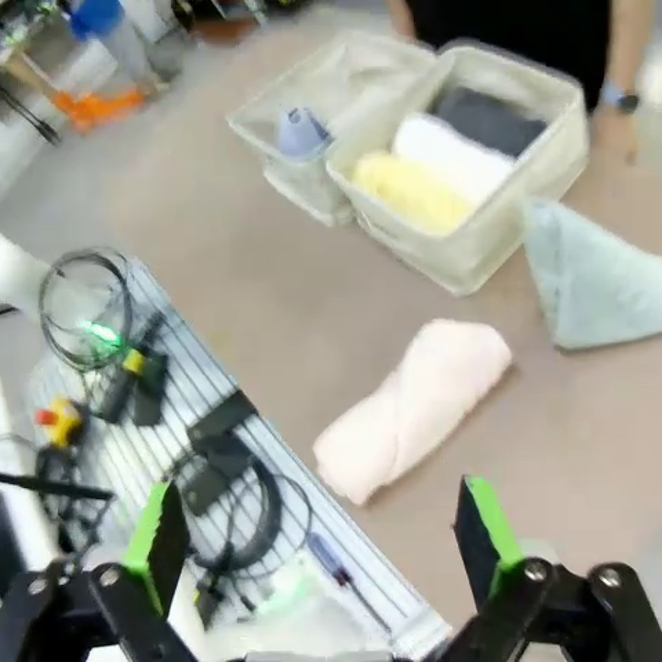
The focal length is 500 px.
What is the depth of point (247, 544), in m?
0.747
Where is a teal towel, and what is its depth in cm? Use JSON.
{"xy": [608, 293], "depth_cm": 43.5}
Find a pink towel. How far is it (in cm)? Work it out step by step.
Location: (453, 364)
Endpoints: (334, 488), (487, 326)
Apparent size = sqrt((487 - 334)^2 + (488 - 326)^2) = 223 px
Physical size ≈ 23.7 cm
Depth = focal length * physical size / apparent size = 500 * 23.7 / 223 = 53.1 cm
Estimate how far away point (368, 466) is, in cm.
50.6
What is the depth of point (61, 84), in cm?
336.6
